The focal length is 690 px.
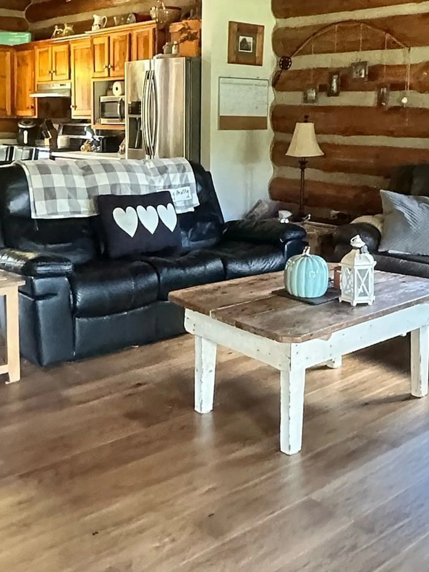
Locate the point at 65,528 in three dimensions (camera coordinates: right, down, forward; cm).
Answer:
(-48, 76, 230)

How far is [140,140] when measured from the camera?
6.33 meters

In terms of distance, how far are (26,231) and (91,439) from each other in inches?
63.1

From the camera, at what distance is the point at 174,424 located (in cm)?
301

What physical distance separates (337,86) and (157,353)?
2.86 meters

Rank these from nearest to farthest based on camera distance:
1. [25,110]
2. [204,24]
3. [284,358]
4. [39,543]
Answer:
[39,543] < [284,358] < [204,24] < [25,110]

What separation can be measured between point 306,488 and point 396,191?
2848 mm

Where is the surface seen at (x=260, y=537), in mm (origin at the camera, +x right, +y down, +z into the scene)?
(141, 774, 2270)

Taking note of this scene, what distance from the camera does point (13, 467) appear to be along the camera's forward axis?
8.70 feet

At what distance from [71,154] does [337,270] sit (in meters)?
5.05

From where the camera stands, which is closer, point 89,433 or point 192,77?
point 89,433

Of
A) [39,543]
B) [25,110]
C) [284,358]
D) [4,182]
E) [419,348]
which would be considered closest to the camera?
[39,543]

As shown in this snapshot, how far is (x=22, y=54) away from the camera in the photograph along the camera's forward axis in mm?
8614

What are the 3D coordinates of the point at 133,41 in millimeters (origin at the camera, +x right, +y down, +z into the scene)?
(-831, -2500, 6779)

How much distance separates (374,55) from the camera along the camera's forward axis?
5.21m

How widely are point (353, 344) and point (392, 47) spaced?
308cm

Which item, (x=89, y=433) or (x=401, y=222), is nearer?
(x=89, y=433)

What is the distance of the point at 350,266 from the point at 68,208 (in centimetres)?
192

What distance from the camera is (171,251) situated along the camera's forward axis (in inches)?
169

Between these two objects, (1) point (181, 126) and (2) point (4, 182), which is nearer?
(2) point (4, 182)

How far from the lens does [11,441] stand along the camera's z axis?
2842mm

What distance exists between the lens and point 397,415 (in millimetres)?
3136

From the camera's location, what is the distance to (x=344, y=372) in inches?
143
